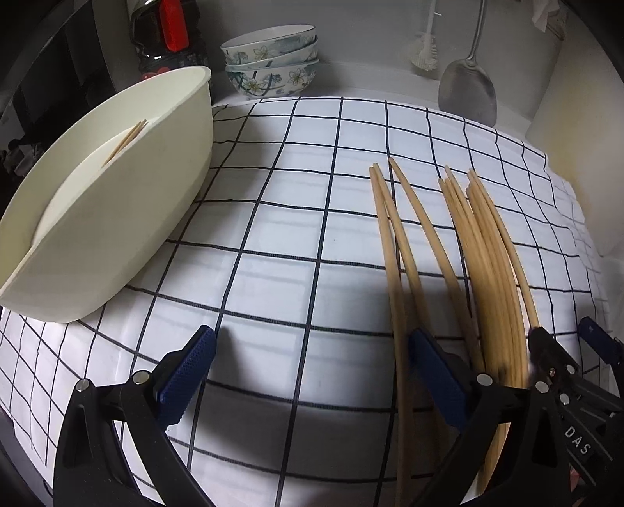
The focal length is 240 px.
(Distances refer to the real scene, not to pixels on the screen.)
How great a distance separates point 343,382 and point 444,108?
12.55 inches

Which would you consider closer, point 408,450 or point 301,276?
point 408,450

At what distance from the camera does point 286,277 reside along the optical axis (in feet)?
0.435

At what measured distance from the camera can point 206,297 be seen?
0.412 ft

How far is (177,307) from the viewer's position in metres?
0.121

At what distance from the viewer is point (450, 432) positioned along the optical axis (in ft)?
0.275

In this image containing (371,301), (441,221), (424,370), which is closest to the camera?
(424,370)

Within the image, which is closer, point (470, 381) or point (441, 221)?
point (470, 381)

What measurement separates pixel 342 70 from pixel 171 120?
0.303 m

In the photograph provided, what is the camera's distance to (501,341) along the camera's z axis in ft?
0.340

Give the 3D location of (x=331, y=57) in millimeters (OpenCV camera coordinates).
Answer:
(28, -301, 258)

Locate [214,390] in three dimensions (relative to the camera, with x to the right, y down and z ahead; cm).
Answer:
(-4.9, 6.4, 10.0)

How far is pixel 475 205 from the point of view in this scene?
0.159 metres

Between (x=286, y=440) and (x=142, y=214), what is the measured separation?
13.5 cm

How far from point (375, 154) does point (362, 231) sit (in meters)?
0.089

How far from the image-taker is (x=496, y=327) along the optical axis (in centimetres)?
10.8

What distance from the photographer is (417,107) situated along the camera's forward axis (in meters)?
0.205

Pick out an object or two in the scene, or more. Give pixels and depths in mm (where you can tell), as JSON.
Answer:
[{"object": "cream tub", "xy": [117, 234], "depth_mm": 90}, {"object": "red label", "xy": [167, 35]}, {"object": "white checked cloth", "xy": [292, 234], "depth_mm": 147}, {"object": "metal spatula", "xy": [468, 89], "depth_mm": 190}, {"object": "white brush", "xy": [424, 50]}]
